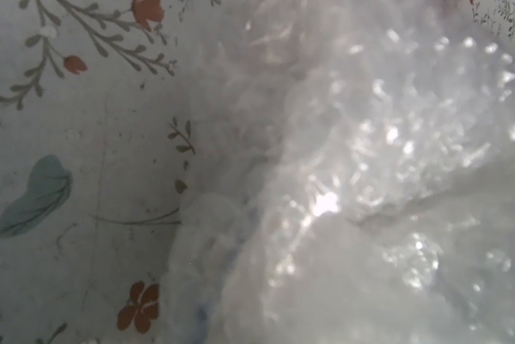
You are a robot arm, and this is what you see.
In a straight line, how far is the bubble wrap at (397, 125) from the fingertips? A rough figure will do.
7 cm

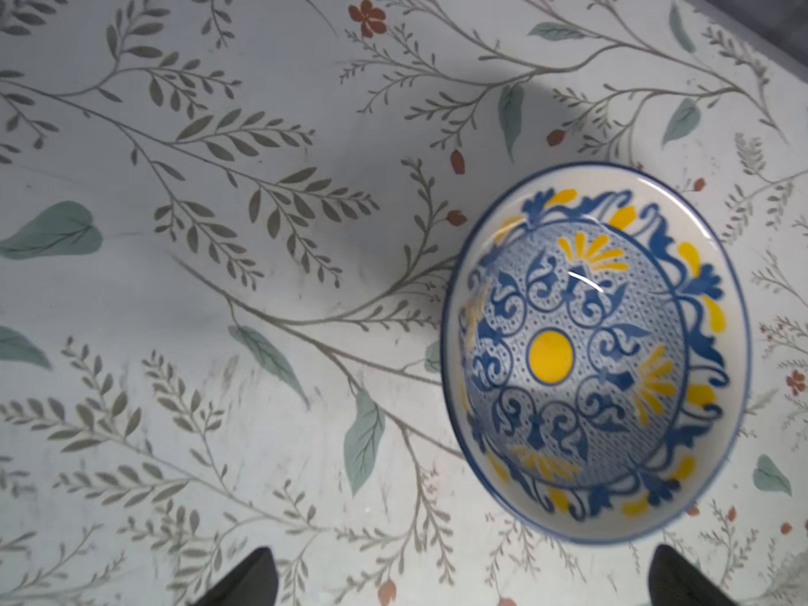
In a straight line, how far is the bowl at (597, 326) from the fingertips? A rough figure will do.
13 cm

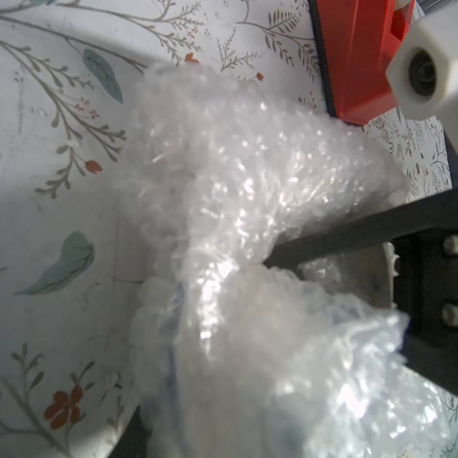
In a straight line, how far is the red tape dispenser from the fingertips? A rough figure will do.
26 cm

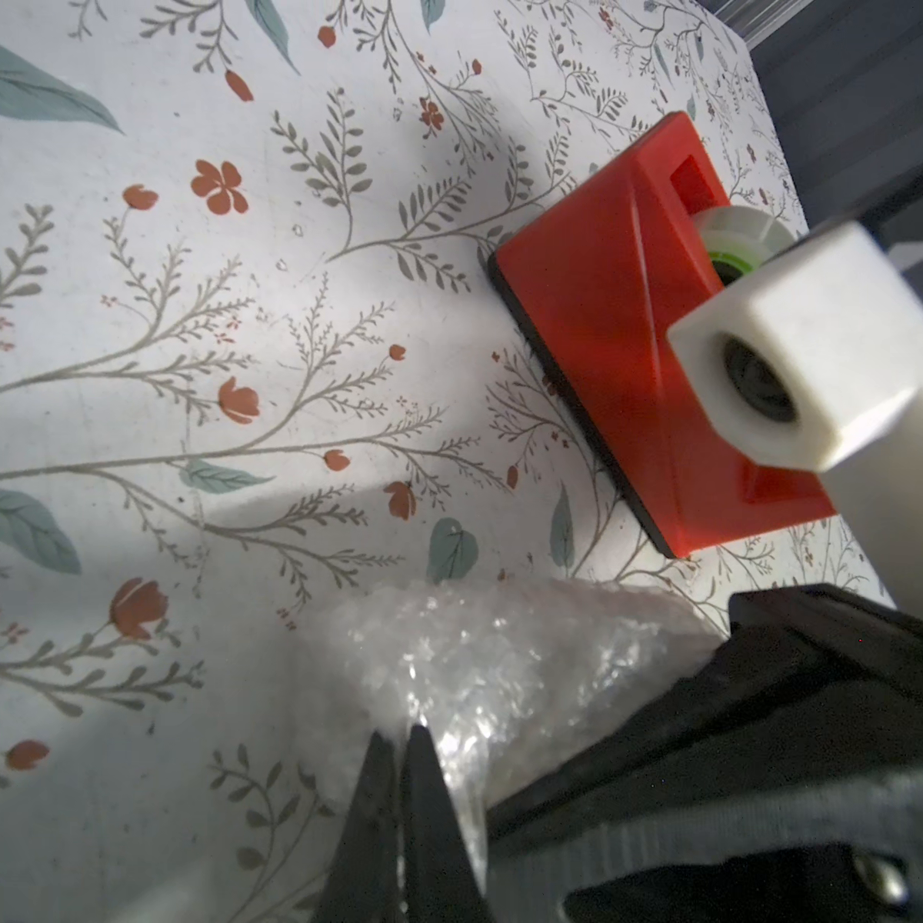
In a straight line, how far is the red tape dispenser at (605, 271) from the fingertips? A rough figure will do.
16 cm

